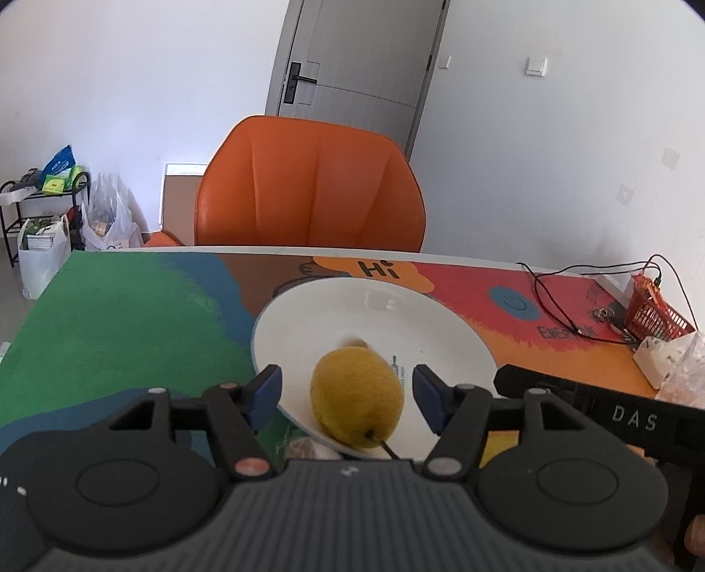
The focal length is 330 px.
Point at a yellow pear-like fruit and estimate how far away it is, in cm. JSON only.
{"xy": [357, 396], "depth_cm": 17.6}
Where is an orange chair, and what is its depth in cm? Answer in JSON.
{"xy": [309, 185], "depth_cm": 66.4}
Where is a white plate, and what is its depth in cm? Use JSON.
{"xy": [309, 308], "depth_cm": 29.2}
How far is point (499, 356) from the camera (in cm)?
33.9
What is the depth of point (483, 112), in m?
1.221
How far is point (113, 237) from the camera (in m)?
1.306
